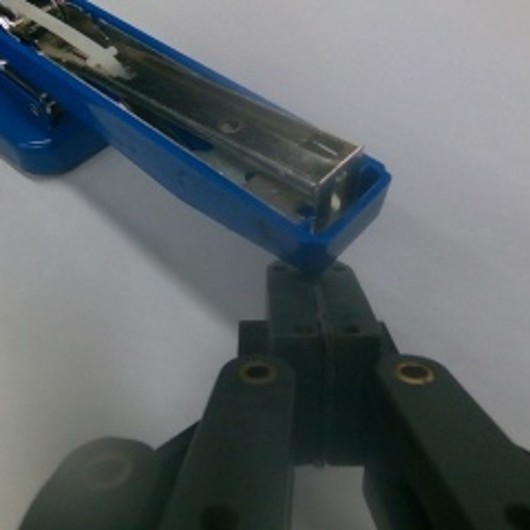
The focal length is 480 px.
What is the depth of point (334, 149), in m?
0.090
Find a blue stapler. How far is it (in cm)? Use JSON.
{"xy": [58, 82], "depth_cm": 11.7}
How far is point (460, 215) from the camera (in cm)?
13.9
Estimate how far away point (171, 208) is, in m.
0.135
